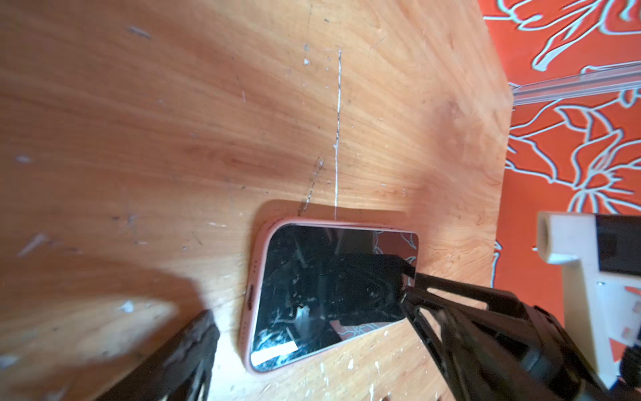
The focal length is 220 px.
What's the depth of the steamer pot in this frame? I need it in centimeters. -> I can't find the steamer pot in this picture.
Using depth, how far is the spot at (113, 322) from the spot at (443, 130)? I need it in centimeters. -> 30.4 centimeters
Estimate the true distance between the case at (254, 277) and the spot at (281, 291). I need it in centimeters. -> 1.6 centimeters
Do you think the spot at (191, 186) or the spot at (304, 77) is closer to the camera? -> The spot at (191, 186)
